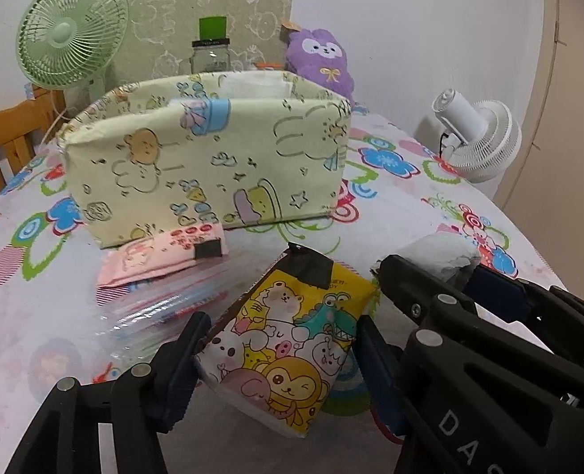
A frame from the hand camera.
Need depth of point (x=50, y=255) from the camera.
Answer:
Point (x=50, y=255) sits about 16.7 centimetres away.
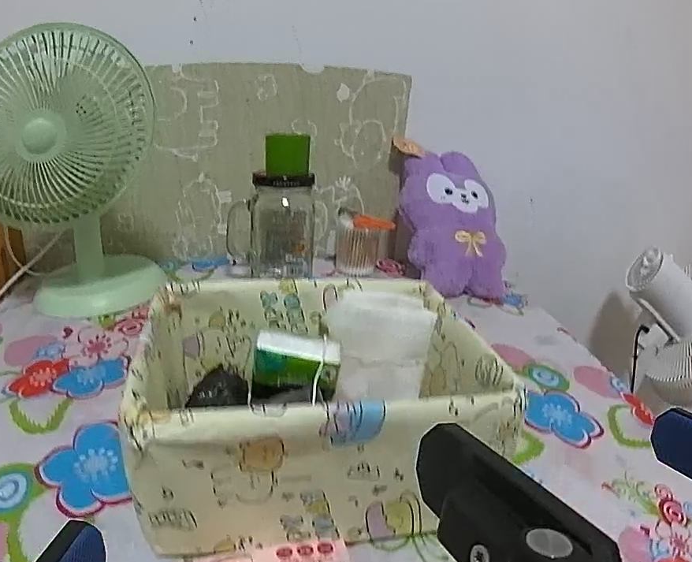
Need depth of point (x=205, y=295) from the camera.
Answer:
Point (x=205, y=295) sits about 32.0 centimetres away.
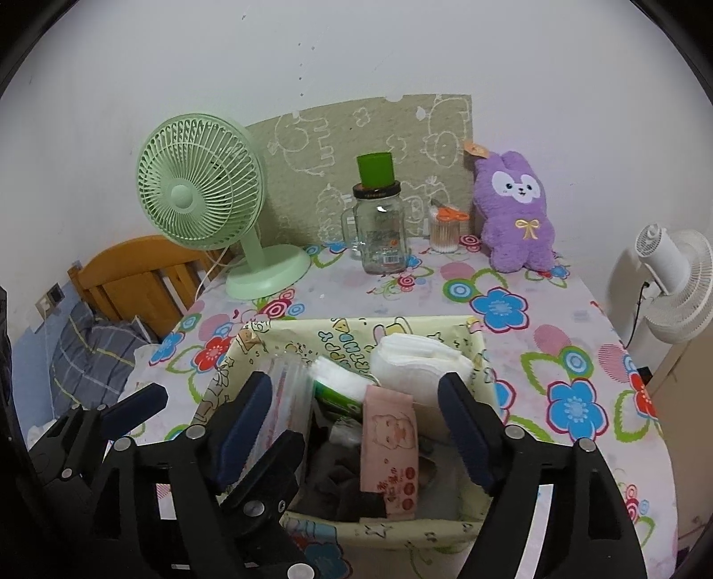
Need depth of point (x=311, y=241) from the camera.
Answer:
Point (x=311, y=241) sits about 58.1 centimetres away.
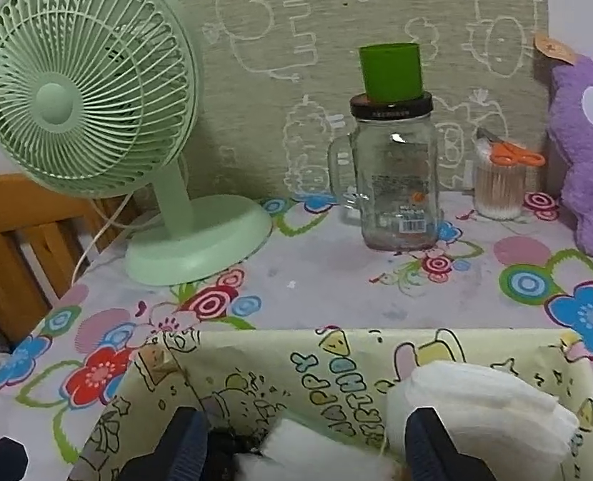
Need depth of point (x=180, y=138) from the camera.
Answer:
Point (x=180, y=138) sits about 34.7 centimetres away.
